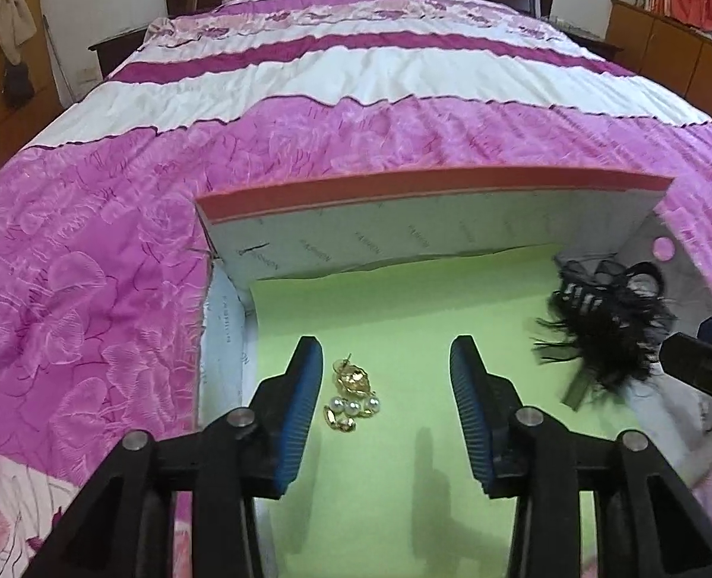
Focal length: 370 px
Query: i need the depth for the surface at 635,13
Report lengths in cm. Roughly is fine.
Result: 114
Query: Does the surface at 198,28 or the surface at 458,499 sit farther from the camera?
Result: surface at 198,28
Query: Distance of the surface at 482,383 from camera < 7 cm?
Result: No.
Query: How much distance separates the camera from the surface at 366,120 (cm)? Roughly is fine.
Result: 35
